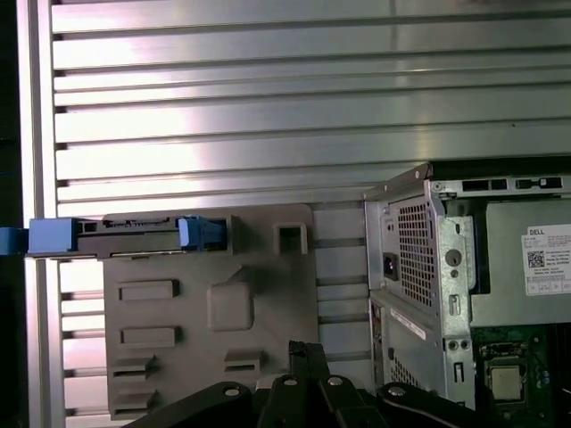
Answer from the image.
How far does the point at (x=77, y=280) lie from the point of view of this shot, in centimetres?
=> Maybe 36.7 centimetres.
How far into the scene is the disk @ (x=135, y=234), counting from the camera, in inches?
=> About 8.5 inches.
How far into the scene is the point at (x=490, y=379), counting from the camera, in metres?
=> I'd say 0.344 metres.
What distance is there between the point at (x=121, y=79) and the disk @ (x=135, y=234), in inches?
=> 9.5 inches or so.
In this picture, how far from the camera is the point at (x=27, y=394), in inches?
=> About 14.4 inches from the camera.
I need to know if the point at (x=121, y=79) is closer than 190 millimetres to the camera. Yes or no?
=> No
